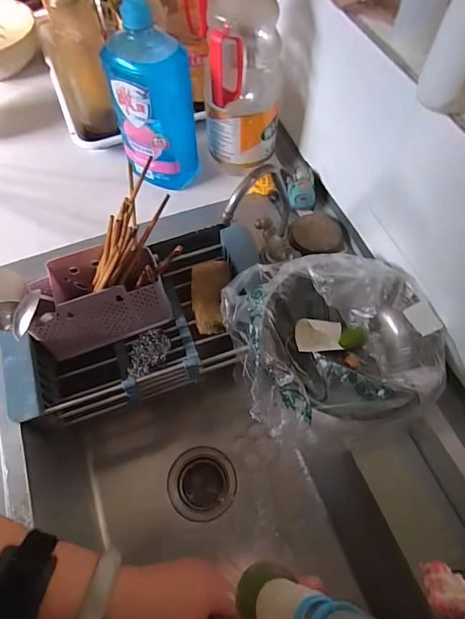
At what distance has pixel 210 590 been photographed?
0.297 m

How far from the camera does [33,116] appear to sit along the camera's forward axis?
30.52 inches

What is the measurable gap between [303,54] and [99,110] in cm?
36.7

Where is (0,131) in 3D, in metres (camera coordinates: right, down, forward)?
(-0.438, -0.337, 0.764)

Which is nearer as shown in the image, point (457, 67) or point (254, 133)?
point (457, 67)

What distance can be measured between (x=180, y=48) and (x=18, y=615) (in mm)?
585

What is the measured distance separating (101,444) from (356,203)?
664 mm

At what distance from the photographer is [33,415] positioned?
1.613ft

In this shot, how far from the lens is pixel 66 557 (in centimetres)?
28.3

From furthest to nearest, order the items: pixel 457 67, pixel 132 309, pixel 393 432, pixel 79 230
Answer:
pixel 79 230 → pixel 132 309 → pixel 393 432 → pixel 457 67

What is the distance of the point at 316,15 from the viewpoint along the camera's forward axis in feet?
1.652

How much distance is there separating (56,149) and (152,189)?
197 mm

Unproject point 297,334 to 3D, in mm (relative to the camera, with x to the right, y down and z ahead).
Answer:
(83, 33, 521)

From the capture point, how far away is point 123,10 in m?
0.480

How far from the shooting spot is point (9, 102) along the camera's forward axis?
0.791 m

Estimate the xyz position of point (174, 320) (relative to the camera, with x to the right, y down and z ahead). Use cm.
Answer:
(-9.1, 1.7, 63.7)

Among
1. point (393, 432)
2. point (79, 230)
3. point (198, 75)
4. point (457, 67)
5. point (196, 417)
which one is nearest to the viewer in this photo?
point (457, 67)

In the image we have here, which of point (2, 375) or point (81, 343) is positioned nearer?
point (2, 375)

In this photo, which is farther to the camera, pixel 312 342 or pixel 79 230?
pixel 79 230

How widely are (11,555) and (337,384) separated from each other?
13.79 inches

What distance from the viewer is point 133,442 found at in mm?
803

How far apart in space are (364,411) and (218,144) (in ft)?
1.479

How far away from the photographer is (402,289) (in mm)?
502
